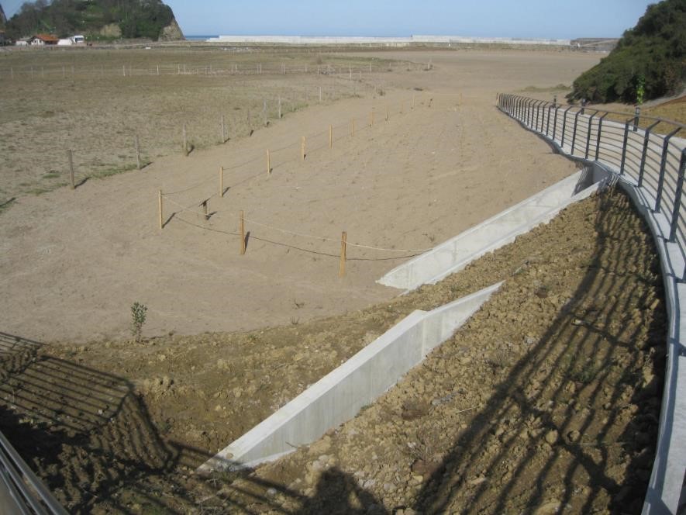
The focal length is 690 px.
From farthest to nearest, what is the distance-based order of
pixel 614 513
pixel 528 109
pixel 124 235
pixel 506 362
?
pixel 528 109 > pixel 124 235 > pixel 506 362 > pixel 614 513

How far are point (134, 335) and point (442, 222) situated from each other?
7913 mm

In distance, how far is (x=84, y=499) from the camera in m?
6.46

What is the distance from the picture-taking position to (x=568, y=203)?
13078 mm

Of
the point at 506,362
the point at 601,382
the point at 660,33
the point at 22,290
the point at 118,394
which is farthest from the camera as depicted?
the point at 660,33

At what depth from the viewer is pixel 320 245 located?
16750 mm

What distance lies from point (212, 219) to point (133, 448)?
11.6 m

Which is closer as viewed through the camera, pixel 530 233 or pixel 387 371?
pixel 387 371

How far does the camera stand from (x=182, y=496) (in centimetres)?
663

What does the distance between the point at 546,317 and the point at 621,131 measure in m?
15.9

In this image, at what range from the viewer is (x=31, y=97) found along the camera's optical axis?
41406mm

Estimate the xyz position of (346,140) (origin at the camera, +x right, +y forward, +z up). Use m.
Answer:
(0.16, 28.27, 4.75)

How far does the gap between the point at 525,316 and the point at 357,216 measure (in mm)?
10241

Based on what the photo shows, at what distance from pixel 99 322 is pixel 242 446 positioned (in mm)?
6953

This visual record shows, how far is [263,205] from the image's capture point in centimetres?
2006

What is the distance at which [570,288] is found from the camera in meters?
8.66

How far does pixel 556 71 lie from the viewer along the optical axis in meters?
74.1

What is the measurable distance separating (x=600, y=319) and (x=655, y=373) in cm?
156

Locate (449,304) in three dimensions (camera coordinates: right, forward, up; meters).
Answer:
(1.42, 9.27, -0.63)

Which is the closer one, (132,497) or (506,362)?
(132,497)

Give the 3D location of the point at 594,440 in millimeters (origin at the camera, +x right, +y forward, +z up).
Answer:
(2008, 5547, -1460)

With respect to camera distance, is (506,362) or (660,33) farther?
(660,33)

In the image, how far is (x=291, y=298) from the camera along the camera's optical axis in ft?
45.9
